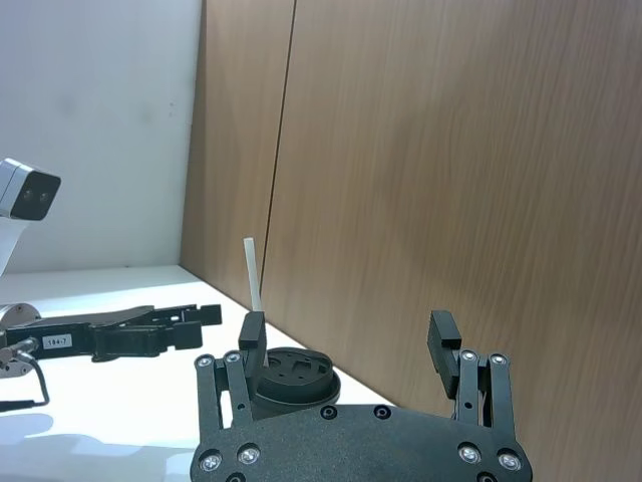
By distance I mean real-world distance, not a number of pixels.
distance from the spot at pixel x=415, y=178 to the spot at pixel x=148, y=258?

My estimate is 68.2 cm.

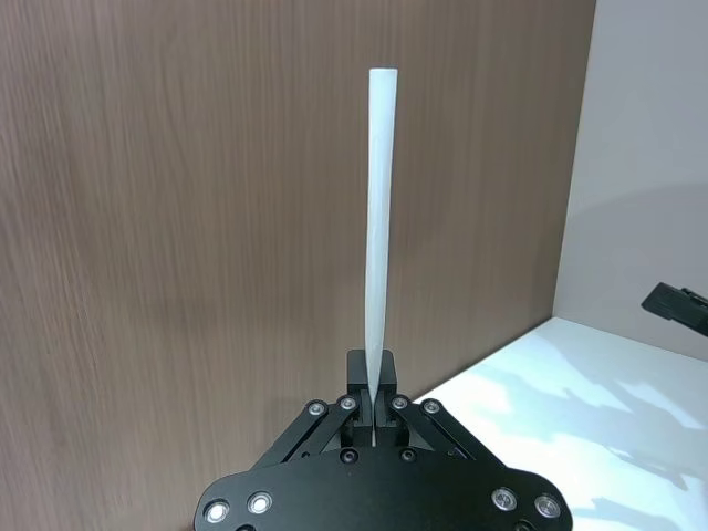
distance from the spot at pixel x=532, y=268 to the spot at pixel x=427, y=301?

My estimate is 28.1 cm.

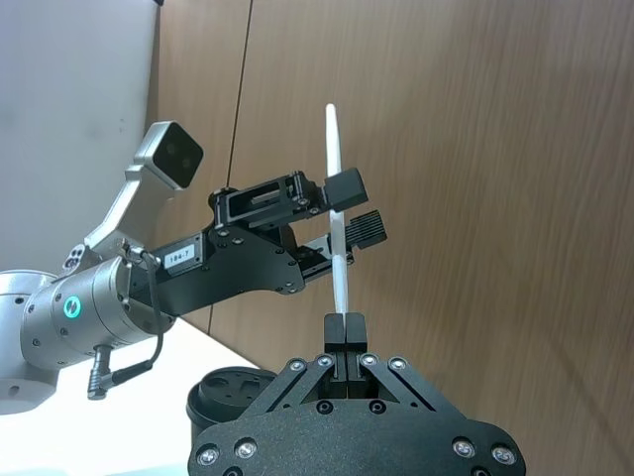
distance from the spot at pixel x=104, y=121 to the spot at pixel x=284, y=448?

My estimate is 88.5 cm.

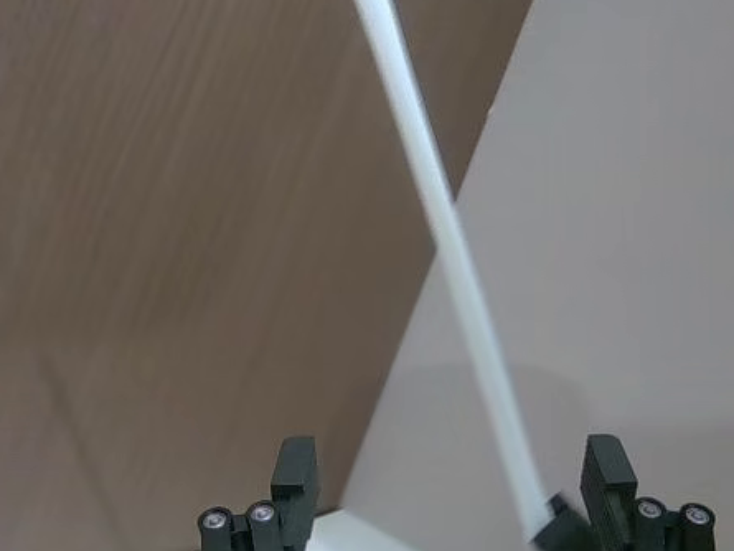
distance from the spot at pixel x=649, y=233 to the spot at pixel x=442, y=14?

My estimate is 27.5 cm.

